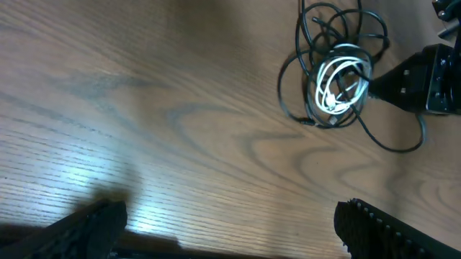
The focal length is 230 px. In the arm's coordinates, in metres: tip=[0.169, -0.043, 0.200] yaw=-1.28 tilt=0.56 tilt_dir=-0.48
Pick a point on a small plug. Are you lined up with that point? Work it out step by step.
Small plug: pixel (306, 120)
Where the gripper would land: (162, 145)
Gap right in the image ≈ 0.220 m
Gap up in the image ≈ 0.031 m
Image right, in the arm's axes = (cos(yaw), sin(yaw)) = (cos(-1.28), sin(-1.28)) = (0.287, -0.958)
Image up, in the arm's axes = (-sin(yaw), cos(yaw)) = (0.958, 0.287)
Move = gap right · image right + gap up · image up = 0.220 · (0.287, -0.958) + 0.031 · (0.958, 0.287) = (0.093, -0.202) m
Target = tip + move = (0.169, -0.043) + (0.093, -0.202) = (0.262, -0.245) m
Distance to move = √(0.093² + (-0.202)²) = 0.222 m
Lined up (within 0.02 m)? 0.222 ≥ 0.02, so no
